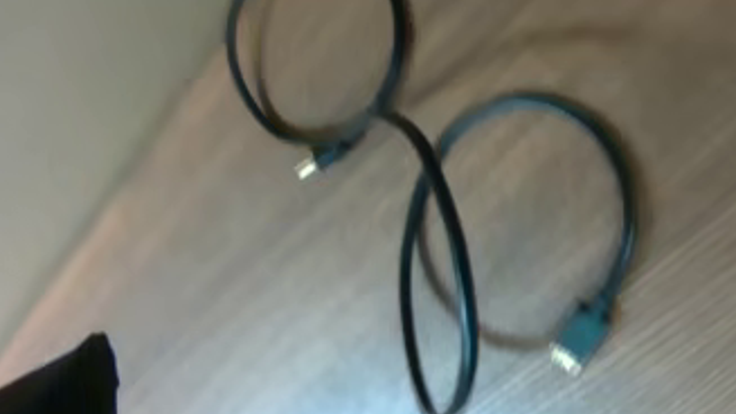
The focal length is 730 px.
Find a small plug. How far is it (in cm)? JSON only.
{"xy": [590, 322], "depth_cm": 28.0}
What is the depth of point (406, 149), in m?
0.331
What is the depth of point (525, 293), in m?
0.296
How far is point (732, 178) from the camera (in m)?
0.259
